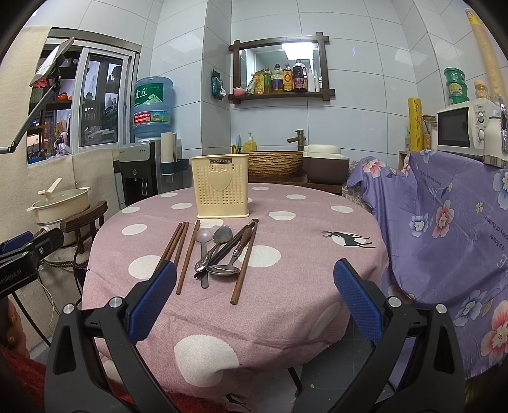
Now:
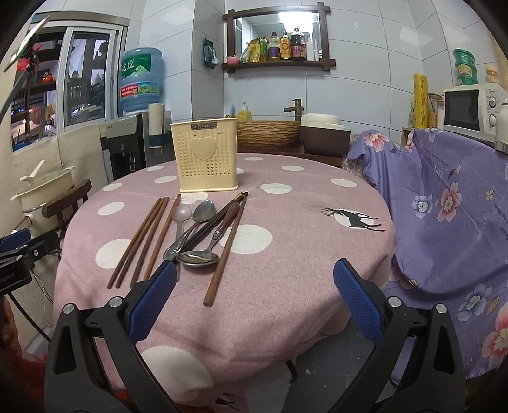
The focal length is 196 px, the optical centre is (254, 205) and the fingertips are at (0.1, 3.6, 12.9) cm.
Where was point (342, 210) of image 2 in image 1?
[339, 232]
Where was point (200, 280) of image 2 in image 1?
[225, 287]
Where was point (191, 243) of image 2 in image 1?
[215, 259]
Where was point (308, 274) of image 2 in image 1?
[310, 281]
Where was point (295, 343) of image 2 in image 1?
[302, 337]
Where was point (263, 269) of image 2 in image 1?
[274, 278]
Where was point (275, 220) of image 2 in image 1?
[282, 242]
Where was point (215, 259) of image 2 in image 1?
[236, 271]
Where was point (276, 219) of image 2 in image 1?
[282, 241]
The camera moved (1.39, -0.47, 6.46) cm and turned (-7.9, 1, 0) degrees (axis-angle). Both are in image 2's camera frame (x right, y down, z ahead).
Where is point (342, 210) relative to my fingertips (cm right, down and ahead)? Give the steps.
Match in image 1: (339, 232)
Lens distortion: small
Without the rotation = (339, 232) rotated by (7.9, -1, 0) degrees = (334, 205)
Shift in x = 334 - 342 = -8 px, too small to triangulate
Depth by eye ~ 32.6 cm
Right of the camera ~ 15.8 cm
Down from the camera ~ 0.9 cm
Offset = (right, down, depth) - fingertips = (15.8, 0.9, 32.6) - (0.1, 3.6, 12.9) = (15.7, -2.7, 19.7) cm
Between the fingers? no
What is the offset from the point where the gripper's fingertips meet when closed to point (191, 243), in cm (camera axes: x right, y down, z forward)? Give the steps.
Match in image 1: (215, 259)
Lens distortion: small
Without the rotation = (215, 259) rotated by (7.9, -1, 0) degrees = (213, 231)
Shift in x = 213 - 191 = 22 px
Pixels from centre = 213 - 254 = -41 px
Depth = (focal length * move right - pixels from centre * move ahead) / shift = (196 * 1.39 - (-41) * 6.46) / 22 = (272.44 - (-264.86)) / 22 = 537.3 / 22 = 24.4 cm
Right of the camera ~ -8.3 cm
Down from the camera ~ 5.0 cm
Offset = (right, down, depth) - fingertips = (-8.3, 5.0, 24.4) - (0.1, 3.6, 12.9) = (-8.4, 1.4, 11.5) cm
Between the fingers? no
